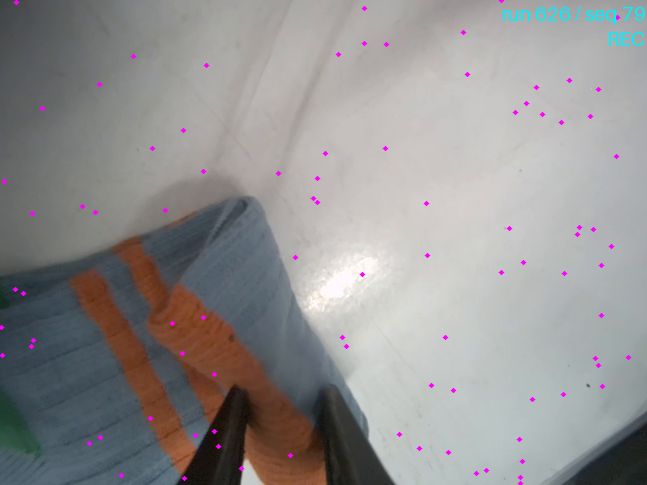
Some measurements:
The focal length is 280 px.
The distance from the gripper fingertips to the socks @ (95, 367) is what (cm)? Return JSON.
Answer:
{"value_cm": 6.4}
